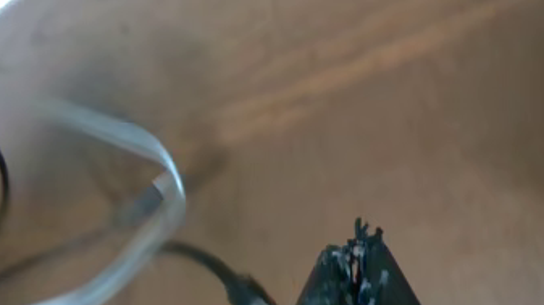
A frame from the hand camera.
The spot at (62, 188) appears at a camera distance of 47.2 cm.
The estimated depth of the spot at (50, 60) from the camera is 55.9 cm.
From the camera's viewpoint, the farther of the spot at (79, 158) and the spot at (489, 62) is the spot at (79, 158).
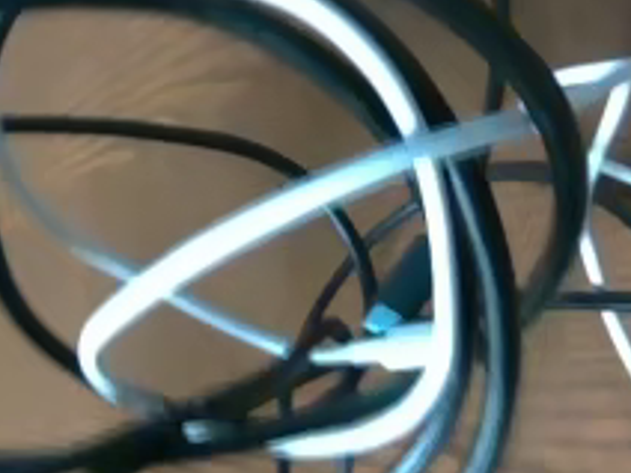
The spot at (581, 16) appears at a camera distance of 27.8 cm.
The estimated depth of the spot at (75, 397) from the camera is 59.3 cm.
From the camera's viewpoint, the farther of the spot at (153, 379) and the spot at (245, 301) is the spot at (153, 379).
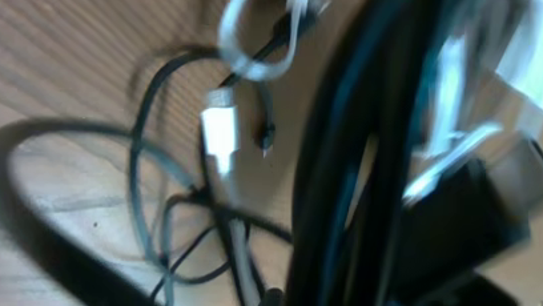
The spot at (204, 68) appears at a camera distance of 24.1 cm.
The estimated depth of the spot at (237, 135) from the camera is 31.7 cm.
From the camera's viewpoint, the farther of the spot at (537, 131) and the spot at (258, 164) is the spot at (537, 131).
